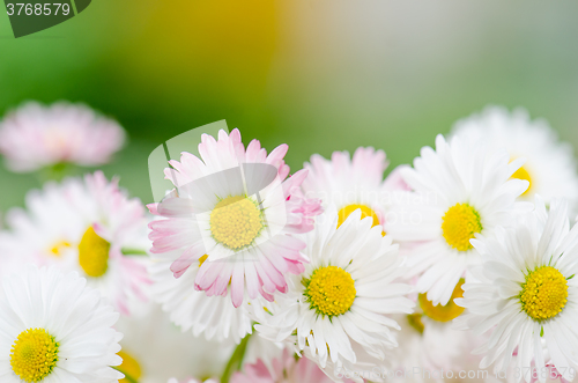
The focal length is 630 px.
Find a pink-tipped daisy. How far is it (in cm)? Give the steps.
Location: (235, 218)
Endpoints: (202, 137), (269, 299)
Size in the image = √((269 − 202)² + (299 − 137)²) = 175 px
Physical size ≈ 2.6 cm
Distance from the camera = focal length × physical size / size in the image = 630 × 2.6 / 175 = 9.4 cm
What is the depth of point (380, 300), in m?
0.100
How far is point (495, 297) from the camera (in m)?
0.096
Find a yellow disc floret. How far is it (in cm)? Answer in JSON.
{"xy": [543, 293], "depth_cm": 9.8}
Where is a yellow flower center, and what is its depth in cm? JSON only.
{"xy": [236, 222], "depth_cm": 9.7}
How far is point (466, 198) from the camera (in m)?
0.108
